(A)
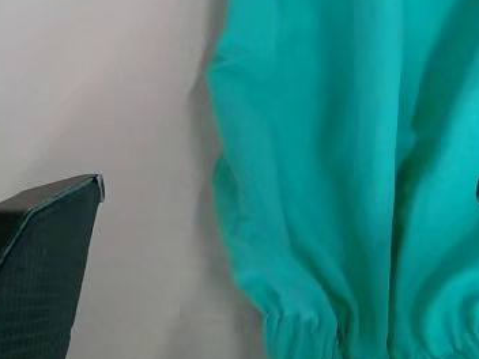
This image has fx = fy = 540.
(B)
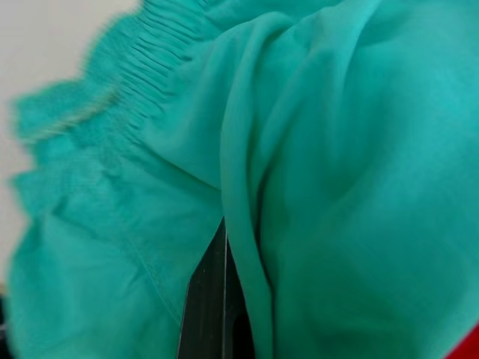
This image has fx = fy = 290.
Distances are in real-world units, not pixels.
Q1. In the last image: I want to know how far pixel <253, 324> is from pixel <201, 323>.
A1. about 1.2 cm

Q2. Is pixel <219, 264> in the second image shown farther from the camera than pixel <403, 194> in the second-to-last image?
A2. nope

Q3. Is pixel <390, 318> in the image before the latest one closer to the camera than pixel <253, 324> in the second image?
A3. nope

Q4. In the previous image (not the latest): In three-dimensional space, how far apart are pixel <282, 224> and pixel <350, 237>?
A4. about 1.6 cm

